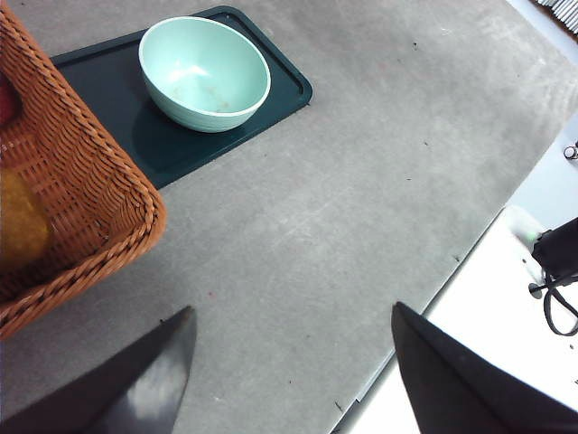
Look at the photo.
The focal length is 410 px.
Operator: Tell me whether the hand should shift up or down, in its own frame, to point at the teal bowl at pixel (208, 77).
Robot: Up.
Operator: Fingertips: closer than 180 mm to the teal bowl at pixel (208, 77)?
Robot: No.
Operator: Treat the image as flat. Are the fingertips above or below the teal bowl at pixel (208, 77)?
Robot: Below.
